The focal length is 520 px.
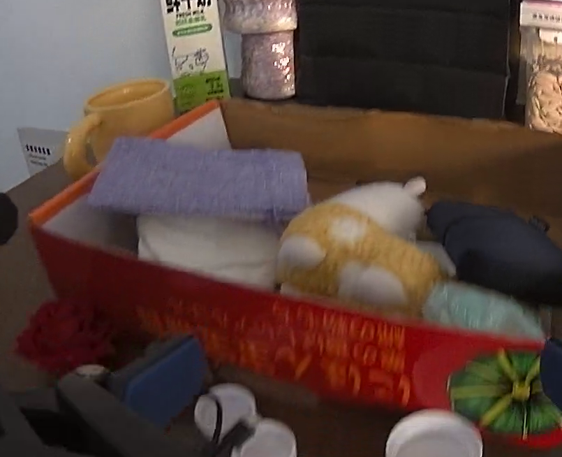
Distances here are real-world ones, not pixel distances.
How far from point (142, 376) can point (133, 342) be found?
0.691 ft

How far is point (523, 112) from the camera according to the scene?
0.524 metres

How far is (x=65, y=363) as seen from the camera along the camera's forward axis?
26.0 centimetres

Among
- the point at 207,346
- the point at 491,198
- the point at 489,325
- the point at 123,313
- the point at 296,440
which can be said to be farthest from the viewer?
the point at 491,198

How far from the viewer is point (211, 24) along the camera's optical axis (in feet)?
2.025

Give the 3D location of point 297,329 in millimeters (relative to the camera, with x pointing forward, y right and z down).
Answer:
(223, 6, 44)

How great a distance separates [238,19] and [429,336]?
538 millimetres

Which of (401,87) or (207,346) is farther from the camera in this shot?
(401,87)

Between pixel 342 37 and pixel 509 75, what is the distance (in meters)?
0.199

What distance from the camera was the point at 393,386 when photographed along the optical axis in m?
0.218

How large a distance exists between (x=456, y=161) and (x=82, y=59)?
904mm

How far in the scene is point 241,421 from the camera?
222 mm

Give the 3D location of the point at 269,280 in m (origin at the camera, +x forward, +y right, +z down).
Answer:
(0.312, -0.007, 0.031)

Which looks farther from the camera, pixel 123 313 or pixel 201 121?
pixel 201 121

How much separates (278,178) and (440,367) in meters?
0.189

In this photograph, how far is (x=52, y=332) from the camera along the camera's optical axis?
0.893ft

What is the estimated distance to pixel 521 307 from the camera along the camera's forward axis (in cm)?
20.7

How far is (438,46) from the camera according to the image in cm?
51.9

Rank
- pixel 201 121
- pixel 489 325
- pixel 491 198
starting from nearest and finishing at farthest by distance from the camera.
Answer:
pixel 489 325, pixel 491 198, pixel 201 121

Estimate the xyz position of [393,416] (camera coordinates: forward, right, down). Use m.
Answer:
(0.234, 0.052, 0.090)

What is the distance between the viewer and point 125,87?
1.789 feet

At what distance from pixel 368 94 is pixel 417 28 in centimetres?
10.2

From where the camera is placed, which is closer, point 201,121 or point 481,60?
point 201,121
